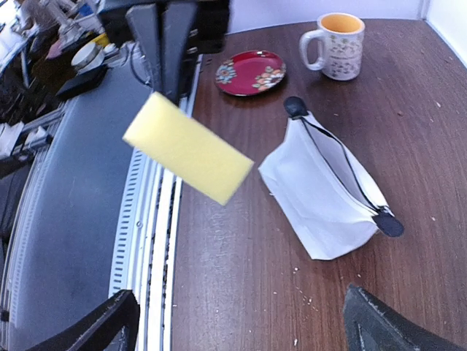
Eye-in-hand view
Prompt: The yellow sponge block at (169, 137) or the patterned mug at (334, 56), which one is longer in real life?
Response: patterned mug

Prompt: in the photo, does the yellow sponge block at (169, 137) have to go down or up to get to the patterned mug at (334, 56)?
Response: up

Prompt: Which way should someone move the patterned mug at (334, 56) so it appears centred left-to-right in the photo, with the camera unchanged?
Response: left

Prompt: Moving the patterned mug at (334, 56) toward the yellow sponge block at (169, 137): is that a move to the left or to the right in this view?
Response: left

Prompt: Does the patterned mug at (334, 56) lie closer to the camera than the yellow sponge block at (169, 137), or farther from it?
Response: farther

